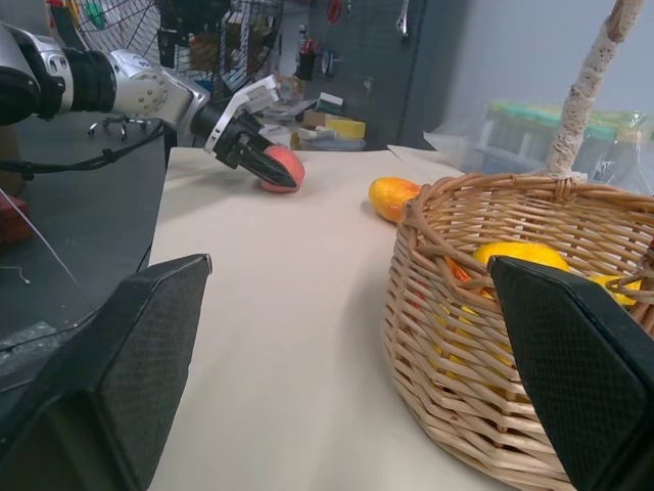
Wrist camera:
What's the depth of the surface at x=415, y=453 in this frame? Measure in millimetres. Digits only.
204
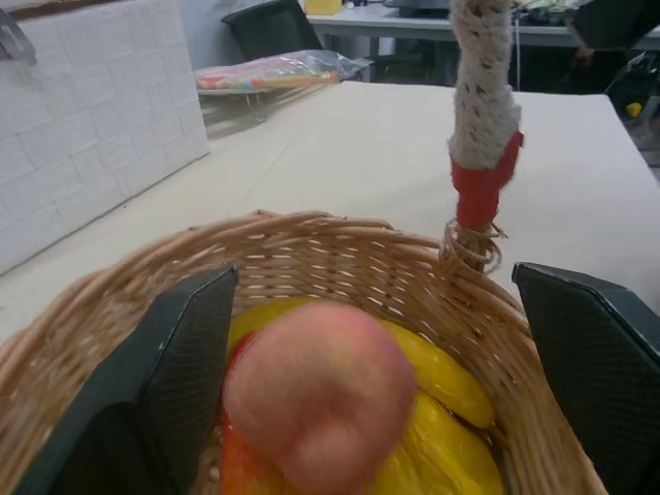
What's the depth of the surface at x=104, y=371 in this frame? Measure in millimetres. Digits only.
61
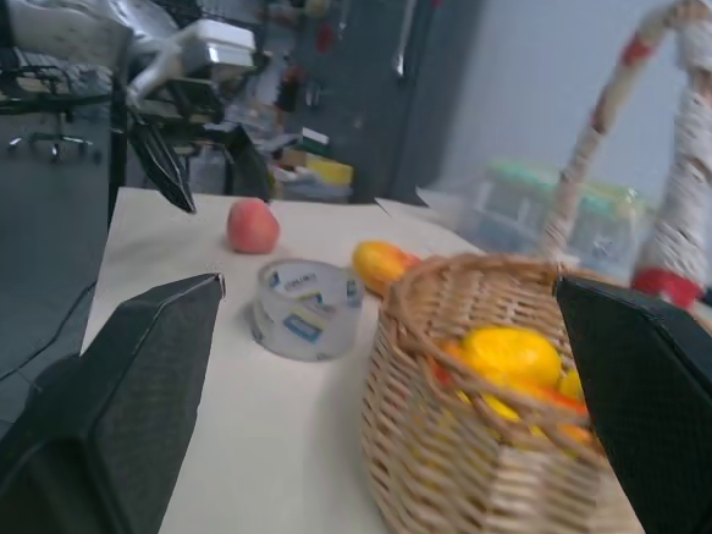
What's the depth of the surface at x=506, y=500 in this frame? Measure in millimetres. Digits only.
194
